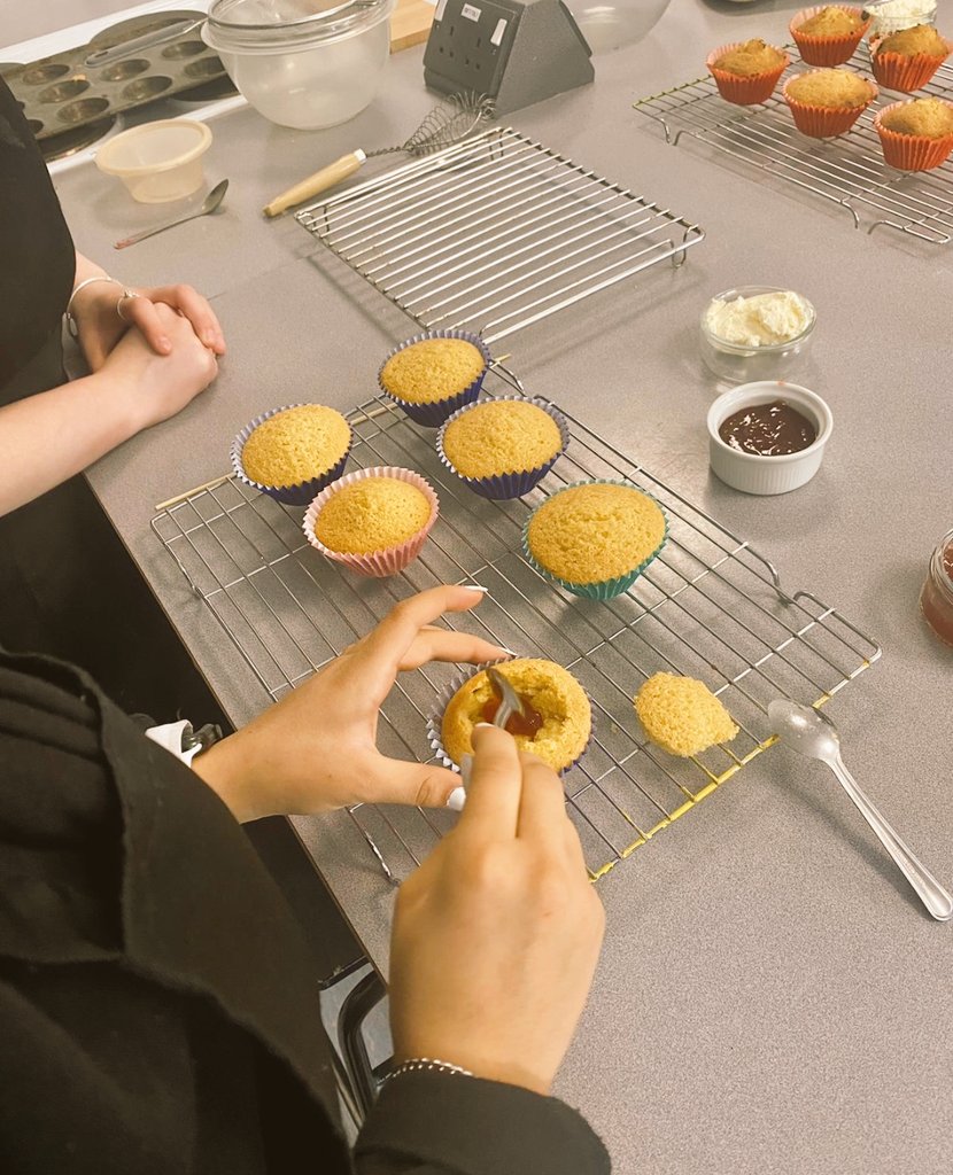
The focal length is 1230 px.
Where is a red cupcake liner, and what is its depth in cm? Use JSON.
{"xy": [386, 553], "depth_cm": 69.3}
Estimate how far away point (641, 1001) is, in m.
0.550
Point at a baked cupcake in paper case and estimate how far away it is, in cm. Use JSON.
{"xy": [535, 693], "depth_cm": 62.0}
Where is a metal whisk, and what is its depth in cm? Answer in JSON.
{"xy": [418, 144], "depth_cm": 106.3}
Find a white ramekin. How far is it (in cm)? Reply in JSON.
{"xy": [767, 467], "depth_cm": 70.8}
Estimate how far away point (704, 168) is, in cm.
99.1
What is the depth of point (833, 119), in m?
0.953
